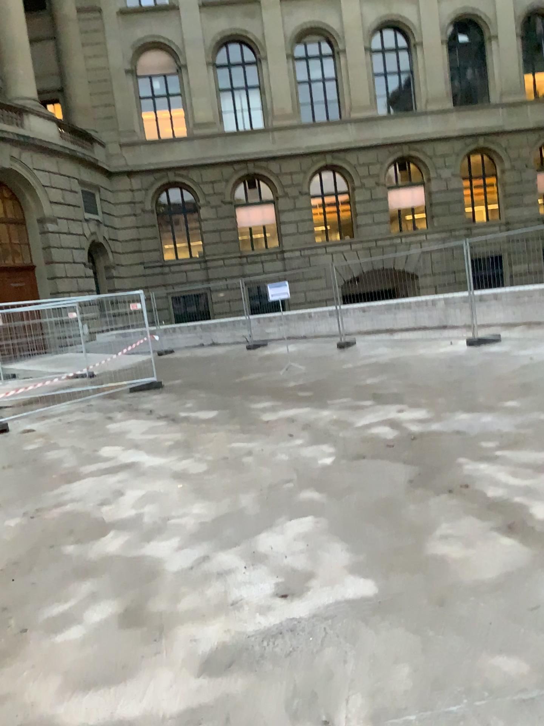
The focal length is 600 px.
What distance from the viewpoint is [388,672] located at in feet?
7.29

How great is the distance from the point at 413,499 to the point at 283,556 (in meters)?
1.08

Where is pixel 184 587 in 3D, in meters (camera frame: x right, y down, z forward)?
(-0.45, 1.21, 3.14)

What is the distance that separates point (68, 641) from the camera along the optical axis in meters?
2.75

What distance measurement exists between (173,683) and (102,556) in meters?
1.55

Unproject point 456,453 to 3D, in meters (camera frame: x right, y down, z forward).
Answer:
(1.48, 0.78, 4.78)

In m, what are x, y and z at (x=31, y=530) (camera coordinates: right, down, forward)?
(-1.75, 1.28, 4.38)

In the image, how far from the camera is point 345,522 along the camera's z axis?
3.76 meters

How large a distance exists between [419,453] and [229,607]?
101 inches

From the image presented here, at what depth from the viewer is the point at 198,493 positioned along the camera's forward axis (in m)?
4.77

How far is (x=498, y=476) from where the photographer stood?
4.16 m

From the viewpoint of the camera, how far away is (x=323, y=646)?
2.44 m

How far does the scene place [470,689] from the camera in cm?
207

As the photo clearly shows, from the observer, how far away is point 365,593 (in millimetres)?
2834

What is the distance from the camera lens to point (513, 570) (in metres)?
2.86
